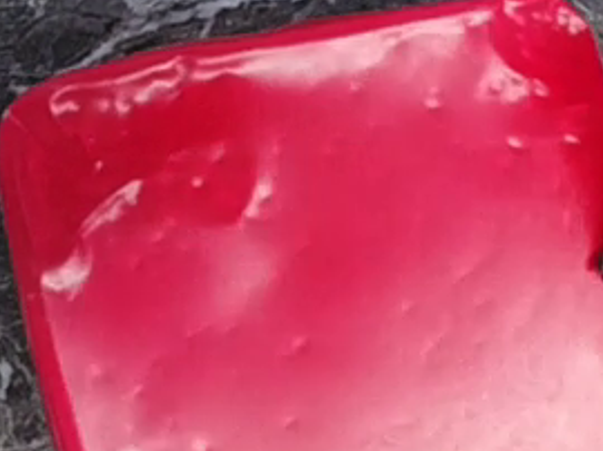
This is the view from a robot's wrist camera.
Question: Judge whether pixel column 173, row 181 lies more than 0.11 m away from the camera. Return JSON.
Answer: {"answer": true}

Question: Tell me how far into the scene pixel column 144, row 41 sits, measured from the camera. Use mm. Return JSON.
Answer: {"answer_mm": 248}

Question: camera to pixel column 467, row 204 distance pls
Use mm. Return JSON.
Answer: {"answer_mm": 210}

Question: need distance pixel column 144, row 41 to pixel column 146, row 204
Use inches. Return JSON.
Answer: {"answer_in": 3.5}

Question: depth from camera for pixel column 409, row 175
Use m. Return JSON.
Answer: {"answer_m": 0.204}

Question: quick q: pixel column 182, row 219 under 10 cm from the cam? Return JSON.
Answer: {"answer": false}

